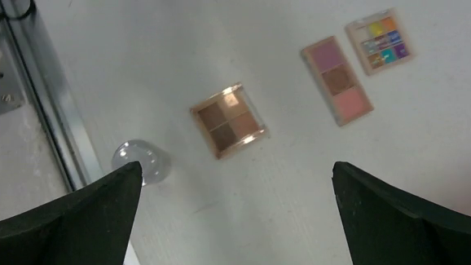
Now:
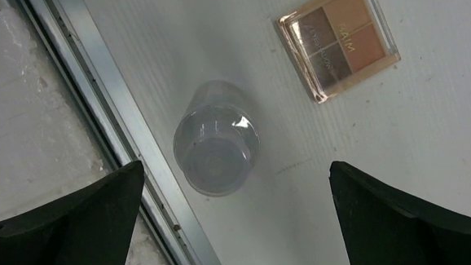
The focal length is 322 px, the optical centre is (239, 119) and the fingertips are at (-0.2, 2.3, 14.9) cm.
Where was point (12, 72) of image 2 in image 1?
[20, 142]
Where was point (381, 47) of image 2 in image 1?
[256, 125]
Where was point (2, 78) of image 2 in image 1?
[13, 146]
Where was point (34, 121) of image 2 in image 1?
[28, 174]
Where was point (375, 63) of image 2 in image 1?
[253, 134]
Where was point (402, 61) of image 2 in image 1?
[271, 133]
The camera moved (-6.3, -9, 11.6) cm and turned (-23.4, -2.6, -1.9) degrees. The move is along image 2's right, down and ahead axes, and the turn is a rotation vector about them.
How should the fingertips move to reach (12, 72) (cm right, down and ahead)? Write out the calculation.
Same point in image 1: (20, 142)
Lens distortion: small
Without the rotation = (20, 142) rotated by (23.4, 2.6, 1.9) degrees = (30, 0)
Shift in y = 0 − 72 = -72 px
Pixels from centre = 0 − 119 = -119 px
Depth = (focal length × move down − pixels from centre × move ahead) ÷ shift = (322 × (-9) − (-119) × 11.6) ÷ (-72) = (-2898 − (-1380.4)) ÷ (-72) = -1517.6 ÷ (-72) = 21.1 cm
Right of the camera ≈ -15.1 cm
Down from the camera ≈ -3.2 cm
Offset = (right, down, depth) − fingertips = (-15.1, -3.2, 21.1) − (-0.2, 2.3, 14.9) = (-14.9, -5.5, 6.2) cm
If I closed now, would that point be between the fingertips? no
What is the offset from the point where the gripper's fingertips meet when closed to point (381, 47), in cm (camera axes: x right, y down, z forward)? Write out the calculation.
Same point in image 1: (256, 125)
Lens distortion: small
Without the rotation = (256, 125) rotated by (23.4, 2.6, 1.9) degrees = (275, -13)
Shift in x = 275 − 381 = -106 px
Pixels from centre = 275 − 239 = 36 px
Depth = (focal length × move right − pixels from centre × move ahead) ÷ shift = (322 × (-6.3) − 36 × 11.6) ÷ (-106) = (-2028.6 − 417.6) ÷ (-106) = -2446.2 ÷ (-106) = 23.1 cm
Right of the camera = (x − centre x) × depth ÷ focal length = (381 − 239) × 23.1 ÷ 322 = 10.2 cm
Down from the camera = (y − centre y) × depth ÷ focal length = (47 − 119) × 23.1 ÷ 322 = -5.2 cm
Offset = (right, down, depth) − fingertips = (10.2, -5.2, 23.1) − (-0.2, 2.3, 14.9) = (10.4, -7.5, 8.2) cm
If I closed now, would that point be between the fingertips? no
